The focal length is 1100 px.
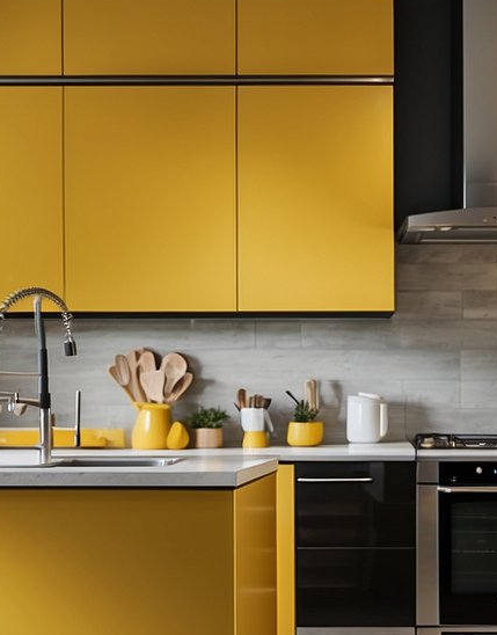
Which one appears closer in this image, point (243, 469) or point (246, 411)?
point (243, 469)

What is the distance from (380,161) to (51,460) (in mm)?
1927

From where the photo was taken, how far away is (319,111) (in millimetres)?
4277

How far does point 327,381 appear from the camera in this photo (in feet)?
14.9

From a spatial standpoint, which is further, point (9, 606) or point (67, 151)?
point (67, 151)

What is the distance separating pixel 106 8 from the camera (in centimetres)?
433

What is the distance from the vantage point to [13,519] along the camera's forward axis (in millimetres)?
2518

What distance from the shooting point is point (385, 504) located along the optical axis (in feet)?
13.1

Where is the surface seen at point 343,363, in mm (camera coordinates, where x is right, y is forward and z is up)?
(394, 4540, -191)

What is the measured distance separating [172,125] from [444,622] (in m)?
2.14

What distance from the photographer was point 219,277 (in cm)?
424

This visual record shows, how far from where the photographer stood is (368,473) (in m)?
4.00

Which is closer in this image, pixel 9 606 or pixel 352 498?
pixel 9 606

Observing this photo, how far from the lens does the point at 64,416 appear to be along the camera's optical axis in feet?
14.8

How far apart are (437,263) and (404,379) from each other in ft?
1.64

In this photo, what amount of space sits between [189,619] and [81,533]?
0.32 m

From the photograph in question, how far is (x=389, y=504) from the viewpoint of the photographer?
13.1 feet

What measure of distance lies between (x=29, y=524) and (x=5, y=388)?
2015 millimetres

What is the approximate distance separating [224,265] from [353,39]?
1.00 meters

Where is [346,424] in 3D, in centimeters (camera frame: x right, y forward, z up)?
(40, 448, -44)

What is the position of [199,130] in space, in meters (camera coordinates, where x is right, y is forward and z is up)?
(-0.19, 4.28, 0.71)
